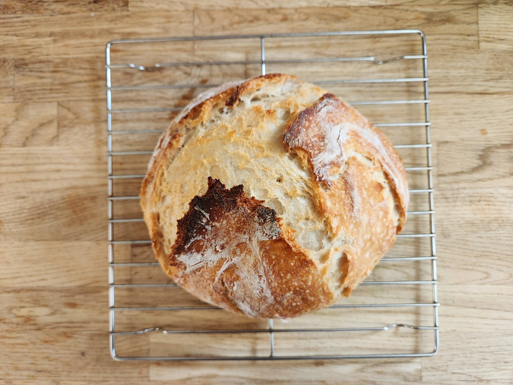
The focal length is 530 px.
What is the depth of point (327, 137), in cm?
42.4
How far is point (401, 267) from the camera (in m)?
0.523
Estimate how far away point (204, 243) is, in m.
0.420
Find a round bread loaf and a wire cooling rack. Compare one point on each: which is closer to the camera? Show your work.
Round bread loaf: at (272, 197), depth ≈ 41.0 cm
Wire cooling rack: at (221, 327), depth ≈ 52.6 cm
Compare the depths: 41.0 < 52.6
Closer: round bread loaf
